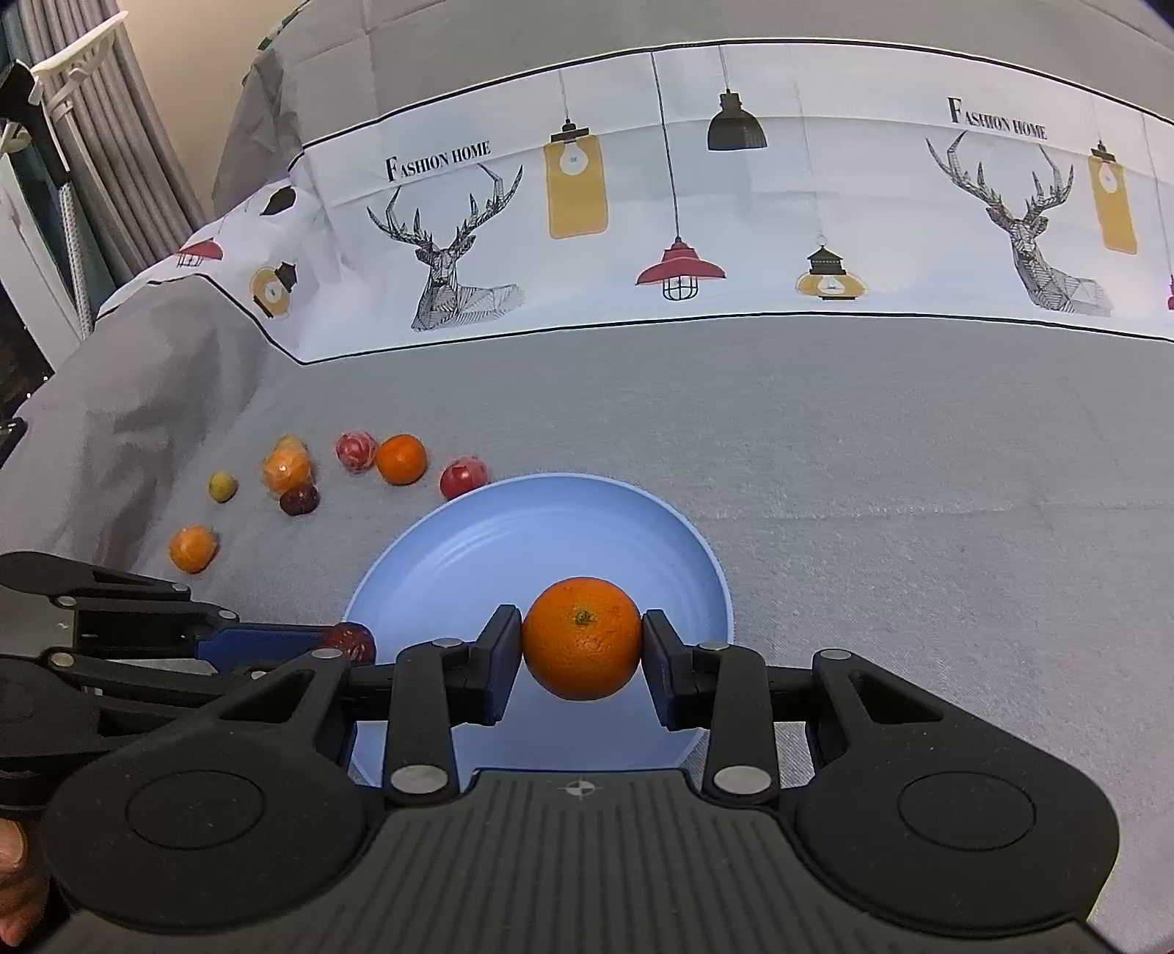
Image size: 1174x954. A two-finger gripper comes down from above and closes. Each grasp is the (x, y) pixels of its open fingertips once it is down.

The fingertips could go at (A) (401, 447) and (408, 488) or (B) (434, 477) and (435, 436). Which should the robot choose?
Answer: A

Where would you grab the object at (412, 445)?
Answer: [[365, 484], [444, 447]]

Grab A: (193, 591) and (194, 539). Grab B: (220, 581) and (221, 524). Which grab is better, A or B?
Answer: A

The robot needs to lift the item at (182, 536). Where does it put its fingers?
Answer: [[169, 583], [236, 536]]

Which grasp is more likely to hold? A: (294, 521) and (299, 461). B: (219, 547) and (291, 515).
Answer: A

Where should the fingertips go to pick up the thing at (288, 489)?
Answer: [[268, 531], [318, 448]]

